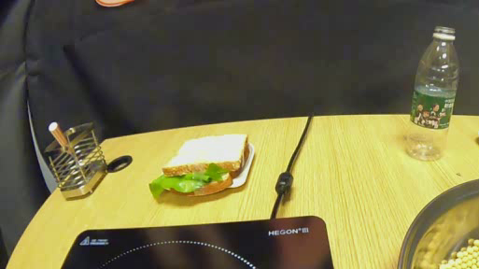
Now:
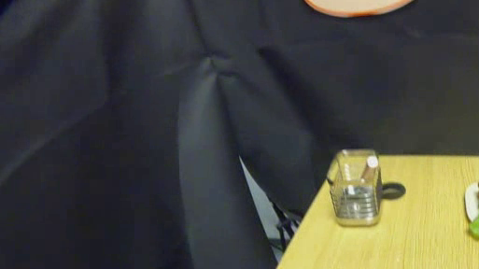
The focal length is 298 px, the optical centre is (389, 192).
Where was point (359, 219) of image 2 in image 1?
[75, 190]
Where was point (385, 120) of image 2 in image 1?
[155, 105]
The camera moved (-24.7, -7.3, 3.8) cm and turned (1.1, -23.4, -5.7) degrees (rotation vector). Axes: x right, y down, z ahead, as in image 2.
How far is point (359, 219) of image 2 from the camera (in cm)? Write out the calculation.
Same point in image 1: (75, 190)
Lens distortion: too large to triangulate
Estimated depth ≈ 33.6 cm
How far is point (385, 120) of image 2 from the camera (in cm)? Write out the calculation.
Same point in image 1: (155, 105)
Lens distortion: too large to triangulate
Estimated depth ≈ 60.6 cm
